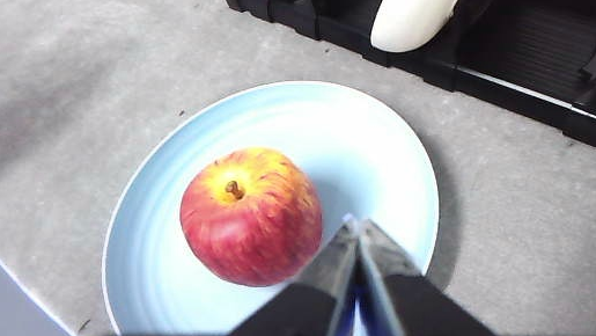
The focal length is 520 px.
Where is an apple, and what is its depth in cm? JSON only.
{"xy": [251, 216], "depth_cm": 24.7}
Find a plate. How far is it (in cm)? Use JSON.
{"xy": [361, 159], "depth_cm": 33.8}
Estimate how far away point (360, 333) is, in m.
0.13
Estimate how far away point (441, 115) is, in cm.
35.2
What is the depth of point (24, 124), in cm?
41.9
